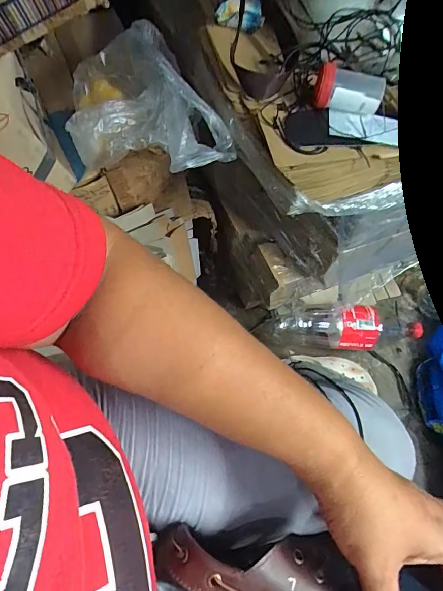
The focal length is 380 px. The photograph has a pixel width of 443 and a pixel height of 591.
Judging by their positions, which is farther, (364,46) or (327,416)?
(364,46)

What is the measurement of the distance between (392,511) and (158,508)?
156 millimetres

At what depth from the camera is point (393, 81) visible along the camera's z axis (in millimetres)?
429

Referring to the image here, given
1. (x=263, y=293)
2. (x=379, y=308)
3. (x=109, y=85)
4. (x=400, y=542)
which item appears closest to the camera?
(x=400, y=542)

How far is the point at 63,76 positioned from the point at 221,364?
2.219ft

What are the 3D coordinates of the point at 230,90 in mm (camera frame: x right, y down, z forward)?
(10, -230, 426)

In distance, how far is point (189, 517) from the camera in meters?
0.277

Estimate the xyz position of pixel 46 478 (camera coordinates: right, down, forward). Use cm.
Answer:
(-6.3, 6.6, 13.6)

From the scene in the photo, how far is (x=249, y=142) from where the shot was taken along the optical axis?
17.44 inches

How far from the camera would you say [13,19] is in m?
0.355

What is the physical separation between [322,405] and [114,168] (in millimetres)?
414

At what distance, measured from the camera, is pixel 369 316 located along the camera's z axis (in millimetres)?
737

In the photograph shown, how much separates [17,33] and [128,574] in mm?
459

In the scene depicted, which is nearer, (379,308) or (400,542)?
(400,542)

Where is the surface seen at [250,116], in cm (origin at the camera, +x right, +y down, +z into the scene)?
(3.3, -20.7, 43.9)

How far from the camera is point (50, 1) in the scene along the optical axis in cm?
36.8

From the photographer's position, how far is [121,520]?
0.626ft

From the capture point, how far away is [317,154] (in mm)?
406

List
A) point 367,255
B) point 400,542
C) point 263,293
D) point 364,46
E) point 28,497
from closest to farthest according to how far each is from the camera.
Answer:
1. point 28,497
2. point 400,542
3. point 364,46
4. point 367,255
5. point 263,293

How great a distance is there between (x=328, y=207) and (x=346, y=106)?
0.109 m

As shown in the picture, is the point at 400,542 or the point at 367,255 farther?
the point at 367,255

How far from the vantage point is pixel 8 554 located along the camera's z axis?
0.374ft

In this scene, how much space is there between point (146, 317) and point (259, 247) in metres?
0.466
